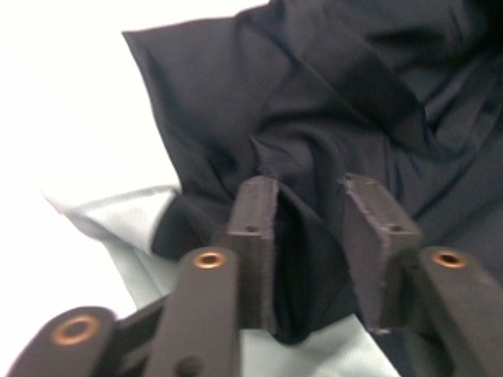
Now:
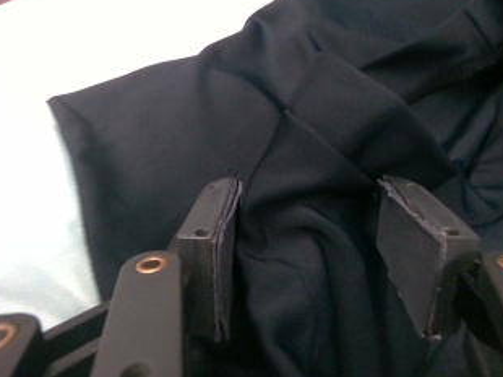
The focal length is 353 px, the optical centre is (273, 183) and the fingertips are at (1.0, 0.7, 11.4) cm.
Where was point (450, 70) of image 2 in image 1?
[430, 53]
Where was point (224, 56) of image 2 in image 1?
[255, 20]
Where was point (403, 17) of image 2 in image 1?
[399, 6]
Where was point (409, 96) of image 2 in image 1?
[397, 65]
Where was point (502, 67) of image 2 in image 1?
[467, 54]
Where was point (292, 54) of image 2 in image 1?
[307, 24]
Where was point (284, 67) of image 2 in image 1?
[299, 33]
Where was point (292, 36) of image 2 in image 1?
[309, 10]
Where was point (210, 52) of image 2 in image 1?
[244, 16]
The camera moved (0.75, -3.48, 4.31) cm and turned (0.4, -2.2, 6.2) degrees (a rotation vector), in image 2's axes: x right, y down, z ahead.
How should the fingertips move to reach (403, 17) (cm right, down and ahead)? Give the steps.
Same point in image 1: (399, 6)
Lens distortion: small
Corrected for the turn = (399, 6) rotated by (-0.4, 2.2, -6.2) degrees = (394, -7)
Parallax in y = -7 - 17 = -24 px
Pixels from centre = -7 - 183 = -190 px
Depth = (focal length * move down - pixels from centre * move ahead) / parallax = (353 * (-3.48) - (-190) * 4.31) / (-24) = (-1228.44 - (-818.9)) / (-24) = -409.54 / (-24) = 17.1 cm
Right of the camera = (x - centre x) * depth / focal length = (403 - 273) * 17.1 / 353 = 6.3 cm
Down from the camera = (y - centre y) * depth / focal length = (17 - 183) * 17.1 / 353 = -8.0 cm
Offset = (right, down, depth) - fingertips = (6.3, -8.0, 17.1) - (1.0, 0.7, 11.4) = (5.3, -8.7, 5.7) cm
Would the fingertips close on that exact spot? no
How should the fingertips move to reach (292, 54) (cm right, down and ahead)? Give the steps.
Same point in image 1: (307, 24)
Lens distortion: small
Corrected for the turn = (307, 24) rotated by (-0.4, 2.2, -6.2) degrees = (303, 23)
Parallax in y = 23 - 54 = -31 px
Pixels from centre = 23 - 183 = -160 px
Depth = (focal length * move down - pixels from centre * move ahead) / parallax = (353 * (-3.48) - (-160) * 4.31) / (-31) = (-1228.44 - (-689.6)) / (-31) = -538.84 / (-31) = 17.4 cm
Right of the camera = (x - centre x) * depth / focal length = (292 - 273) * 17.4 / 353 = 0.9 cm
Down from the camera = (y - centre y) * depth / focal length = (54 - 183) * 17.4 / 353 = -6.4 cm
Offset = (right, down, depth) - fingertips = (0.9, -6.4, 17.4) - (1.0, 0.7, 11.4) = (-0.1, -7.1, 6.0) cm
Would the fingertips close on that exact spot? no
